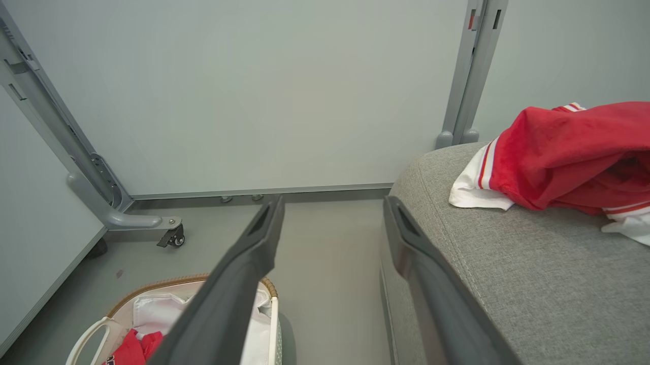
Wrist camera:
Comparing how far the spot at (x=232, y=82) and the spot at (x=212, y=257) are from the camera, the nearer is the spot at (x=232, y=82).
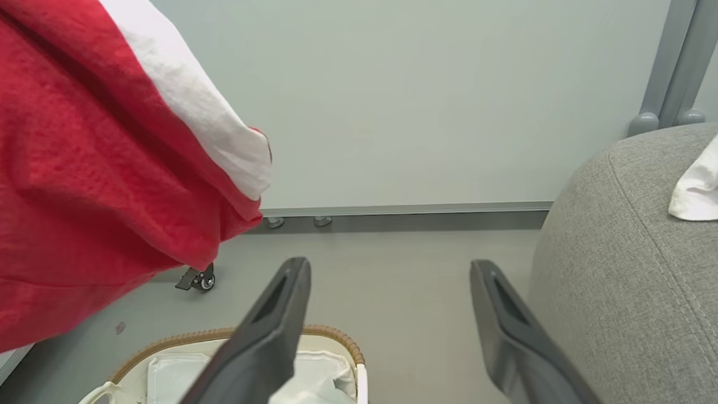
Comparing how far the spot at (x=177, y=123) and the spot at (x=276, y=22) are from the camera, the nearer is the spot at (x=177, y=123).
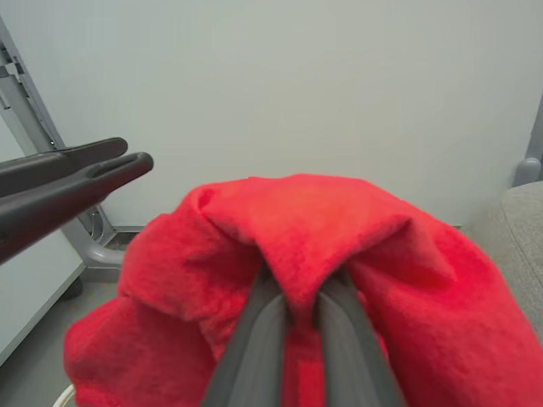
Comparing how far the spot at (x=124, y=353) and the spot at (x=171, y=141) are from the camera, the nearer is the spot at (x=124, y=353).
